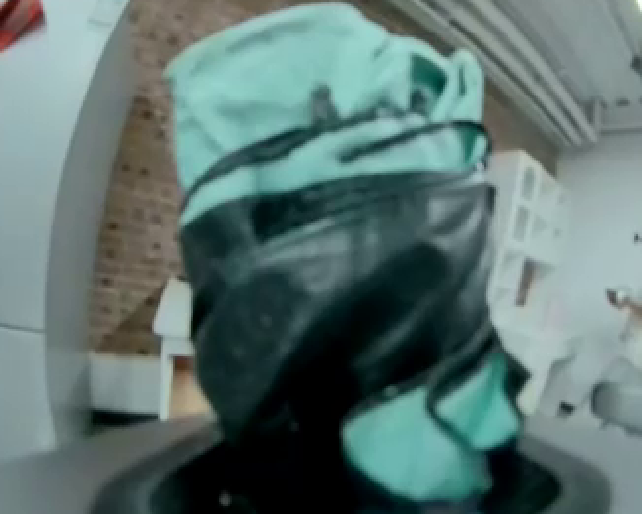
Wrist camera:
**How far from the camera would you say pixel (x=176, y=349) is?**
734 millimetres.

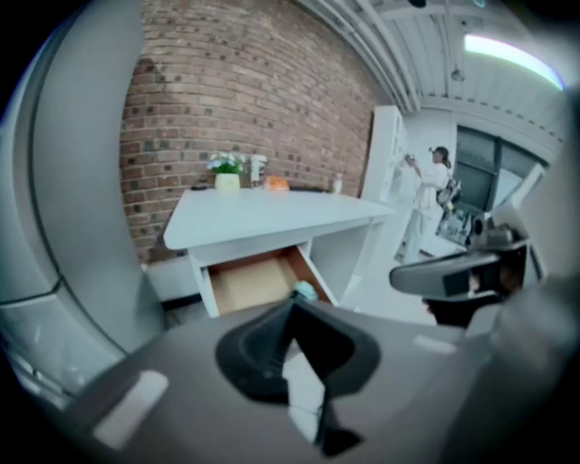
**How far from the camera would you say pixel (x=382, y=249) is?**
1493 millimetres.

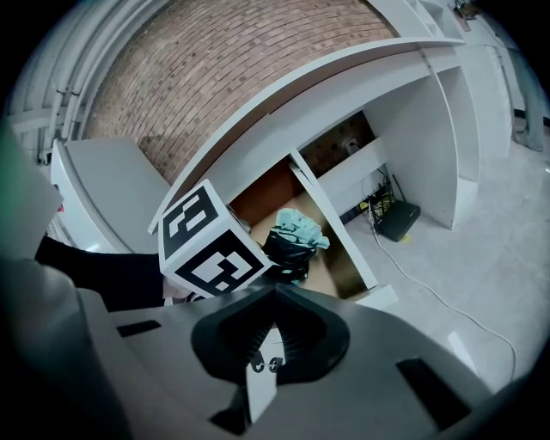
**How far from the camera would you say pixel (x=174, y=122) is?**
566 millimetres.

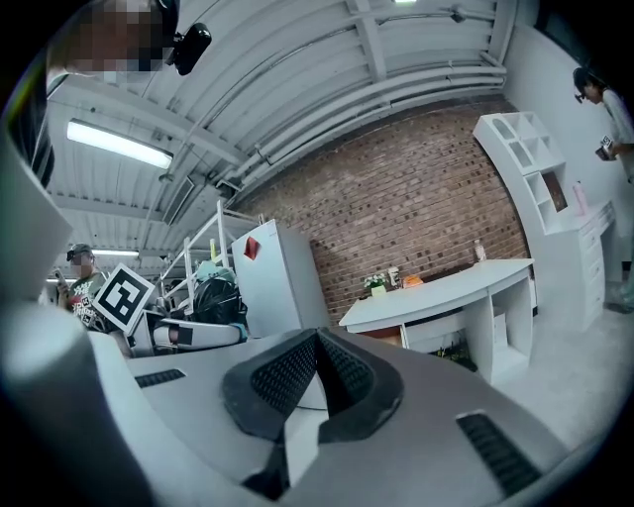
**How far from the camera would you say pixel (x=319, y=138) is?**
1376 millimetres.

